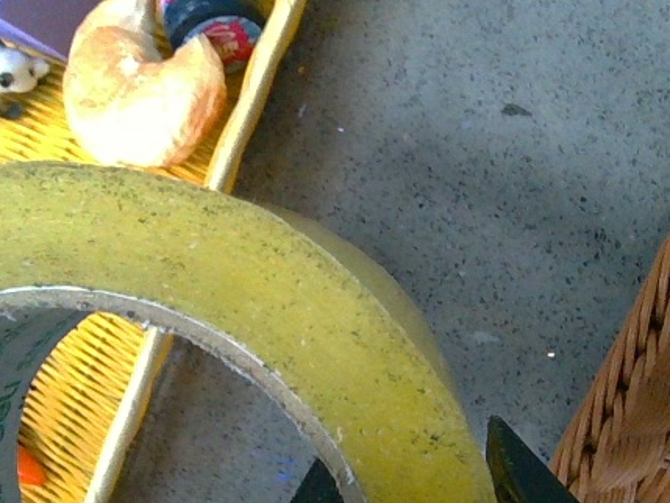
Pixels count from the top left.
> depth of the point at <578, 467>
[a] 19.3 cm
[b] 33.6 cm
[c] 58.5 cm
a
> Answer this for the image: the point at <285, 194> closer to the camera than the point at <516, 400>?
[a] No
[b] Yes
a
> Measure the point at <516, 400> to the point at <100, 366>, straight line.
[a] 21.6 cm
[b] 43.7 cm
a
